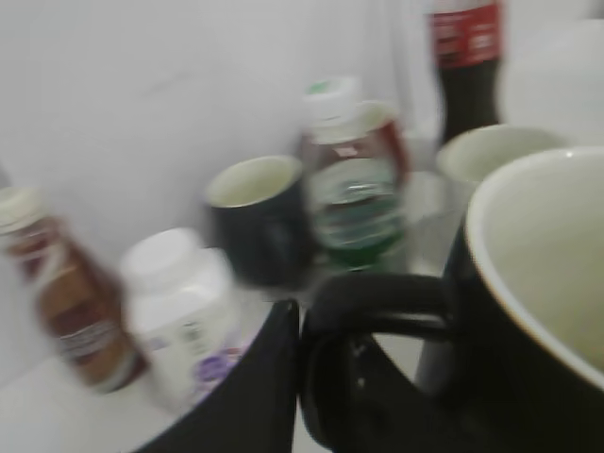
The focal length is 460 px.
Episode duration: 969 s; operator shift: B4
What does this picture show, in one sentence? It shows a blurry close view of assorted bottles and cup-like containers on a pale surface, with black gripper-like parts in the foreground.
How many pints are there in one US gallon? There are 8 pints in one US gallon.
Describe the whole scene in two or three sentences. Several bottles and cup-like containers stand on a pale surface against a light wall, and the view is rather blurry. Among them are a clear bottle with a green cap, a white bottle with a purple patch on its label, and a dark bottle with a red label. Black gripper-like parts fill the bottom of the view, next to a large pale rim on the right.
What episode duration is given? 969 s
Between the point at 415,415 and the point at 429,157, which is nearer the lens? the point at 415,415
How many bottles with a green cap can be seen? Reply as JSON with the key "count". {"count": 1}
